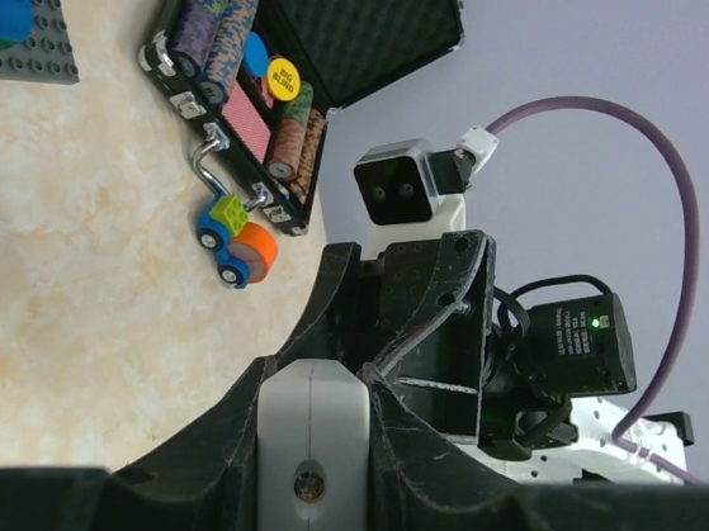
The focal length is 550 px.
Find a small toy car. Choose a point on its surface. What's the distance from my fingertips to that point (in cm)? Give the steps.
Where the fingertips would meet: pixel (313, 375), depth ≈ 14.9 cm
Small toy car: pixel (239, 241), depth ≈ 56.9 cm
Forward = object depth - fingertip depth = 56.9 - 14.9 = 42.0 cm
Right of the fingertips ≈ -7.7 cm
Down from the fingertips ≈ -8.4 cm
Distance = √(forward² + right² + down²) = √(42.0² + (-7.7)² + (-8.4)²) = 43.5 cm
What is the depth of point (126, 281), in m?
0.473
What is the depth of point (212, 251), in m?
0.585
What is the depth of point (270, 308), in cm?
69.0
